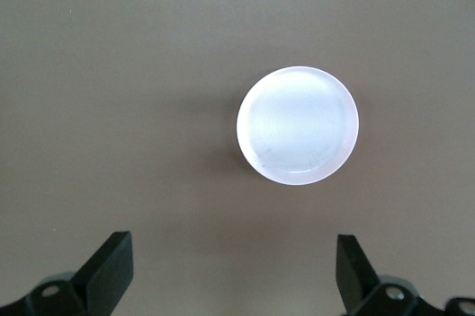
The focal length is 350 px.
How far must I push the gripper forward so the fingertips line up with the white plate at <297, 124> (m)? 0.382 meters in the pointing direction.
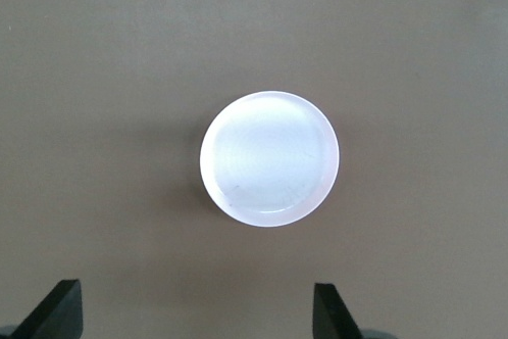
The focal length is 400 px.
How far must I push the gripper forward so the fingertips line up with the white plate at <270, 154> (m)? 0.378 meters in the pointing direction.
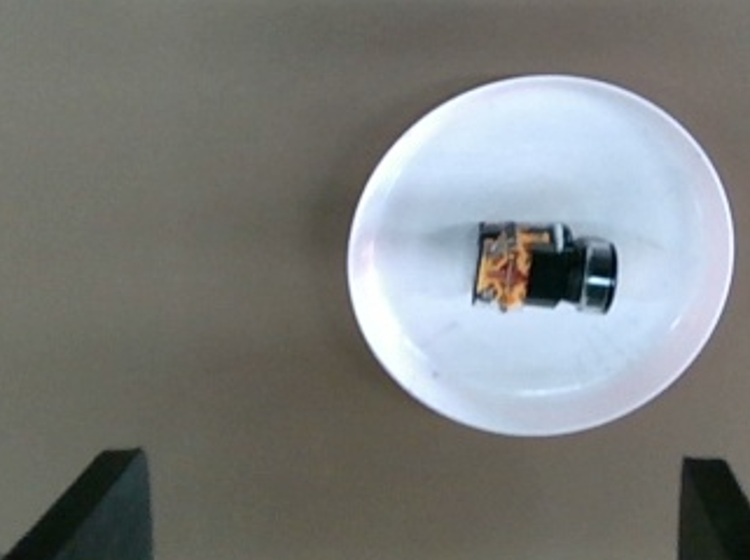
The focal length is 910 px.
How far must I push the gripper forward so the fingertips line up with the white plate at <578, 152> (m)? 0.275 meters in the pointing direction.
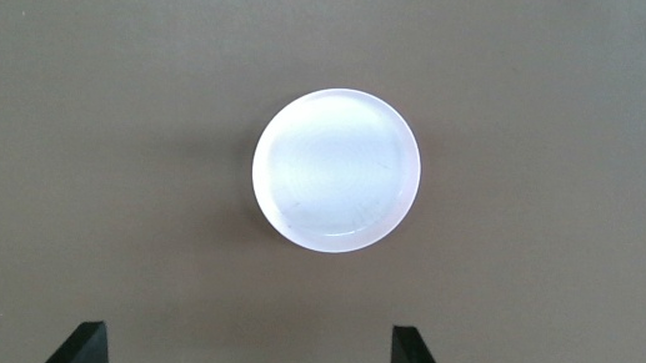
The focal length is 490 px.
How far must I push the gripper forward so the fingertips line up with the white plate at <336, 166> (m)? 0.387 meters in the pointing direction.
